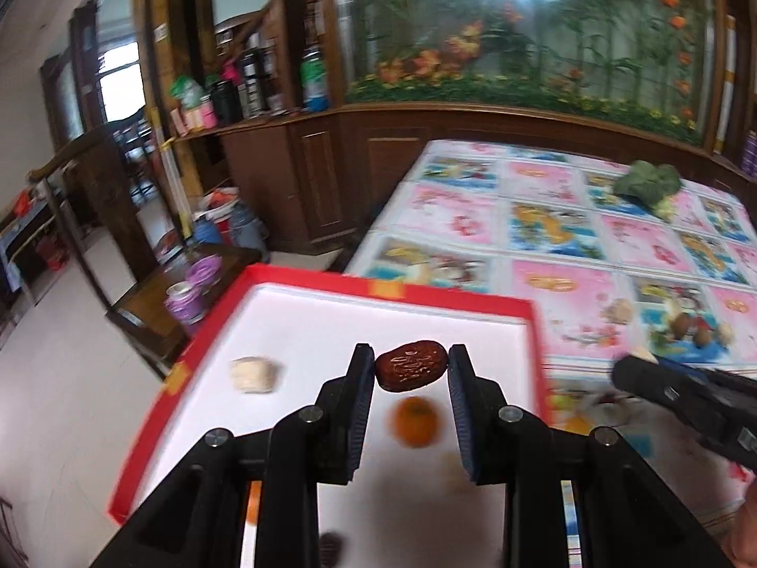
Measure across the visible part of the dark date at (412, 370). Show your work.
Real size ≈ 1.7 cm
Edges: (404, 344), (419, 388)
Apparent size = √((419 − 404)² + (388 − 344)²) = 46 px
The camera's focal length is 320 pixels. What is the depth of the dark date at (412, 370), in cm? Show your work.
Distance = focal length × real size / apparent size = 320 × 1.7 / 46 = 11.8 cm
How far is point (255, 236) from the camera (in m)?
1.483
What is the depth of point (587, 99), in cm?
109.1
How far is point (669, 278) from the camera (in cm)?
30.7
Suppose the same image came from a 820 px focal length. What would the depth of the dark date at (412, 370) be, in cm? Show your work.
Distance = focal length × real size / apparent size = 820 × 1.7 / 46 = 30.3 cm
